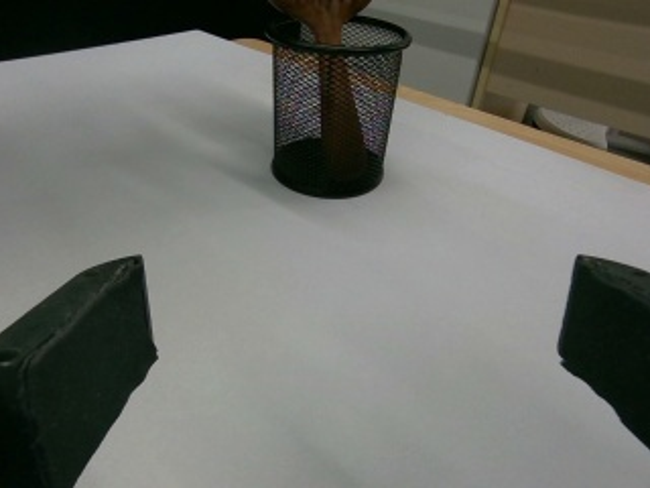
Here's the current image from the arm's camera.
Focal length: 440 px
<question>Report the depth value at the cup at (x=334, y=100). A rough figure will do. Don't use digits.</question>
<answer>Twenty-six centimetres</answer>
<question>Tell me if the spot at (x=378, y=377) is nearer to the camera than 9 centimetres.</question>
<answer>No</answer>
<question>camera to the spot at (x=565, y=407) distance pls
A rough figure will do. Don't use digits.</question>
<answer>Nineteen centimetres</answer>
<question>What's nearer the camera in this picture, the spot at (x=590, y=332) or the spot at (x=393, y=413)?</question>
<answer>The spot at (x=590, y=332)</answer>
